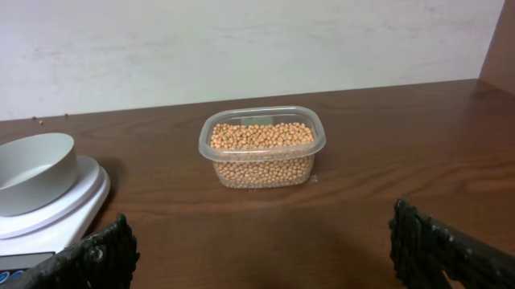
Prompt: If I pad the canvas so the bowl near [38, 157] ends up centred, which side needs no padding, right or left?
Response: right

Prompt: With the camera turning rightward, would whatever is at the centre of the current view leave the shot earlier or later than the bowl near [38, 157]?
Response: later

